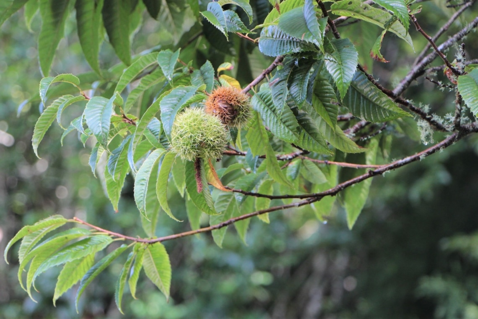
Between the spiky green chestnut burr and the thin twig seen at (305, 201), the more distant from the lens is the thin twig.
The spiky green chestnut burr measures 57 mm across.
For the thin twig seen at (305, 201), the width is 8 mm.
